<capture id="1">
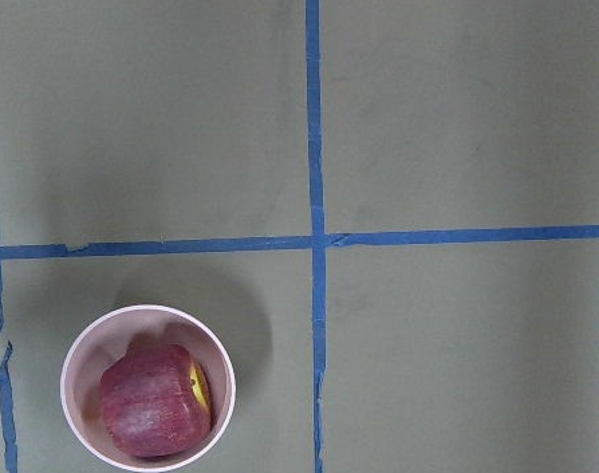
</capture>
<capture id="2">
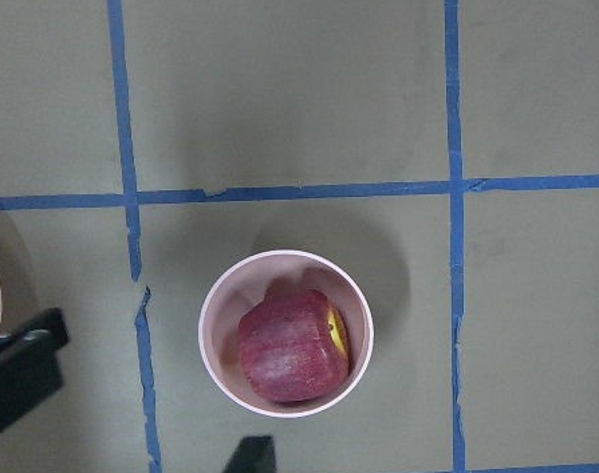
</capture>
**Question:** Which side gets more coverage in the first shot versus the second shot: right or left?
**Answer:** right

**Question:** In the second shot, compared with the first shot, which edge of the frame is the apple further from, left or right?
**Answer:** left

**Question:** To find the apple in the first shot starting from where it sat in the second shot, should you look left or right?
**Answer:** left

